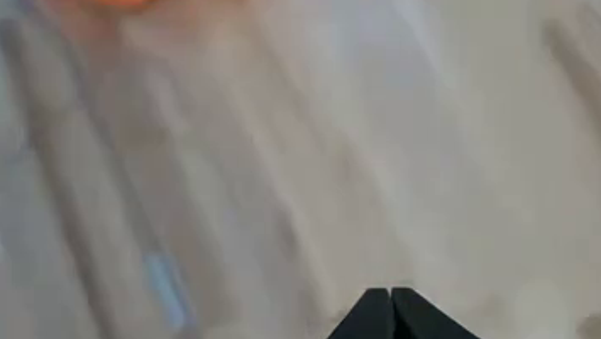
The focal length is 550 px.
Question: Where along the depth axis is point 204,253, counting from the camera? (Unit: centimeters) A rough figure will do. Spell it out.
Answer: Twenty-eight centimetres

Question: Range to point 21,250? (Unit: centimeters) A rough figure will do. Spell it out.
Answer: Thirty-four centimetres

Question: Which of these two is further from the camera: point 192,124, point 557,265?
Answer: Point 192,124

